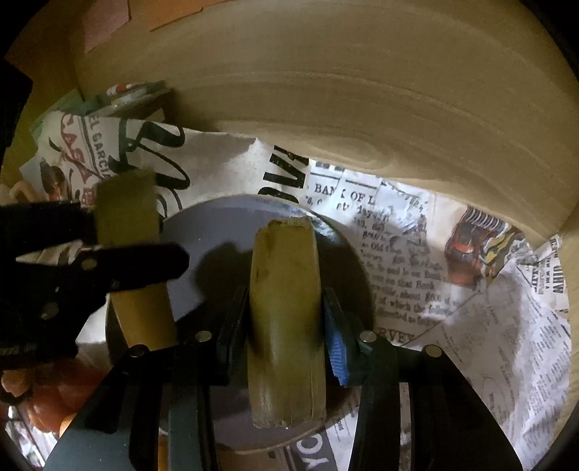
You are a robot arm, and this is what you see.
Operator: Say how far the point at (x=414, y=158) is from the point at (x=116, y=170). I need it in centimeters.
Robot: about 27.8 centimeters
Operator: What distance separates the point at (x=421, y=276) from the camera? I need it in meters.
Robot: about 0.166 meters
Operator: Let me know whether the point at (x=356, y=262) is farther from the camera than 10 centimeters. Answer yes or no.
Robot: yes
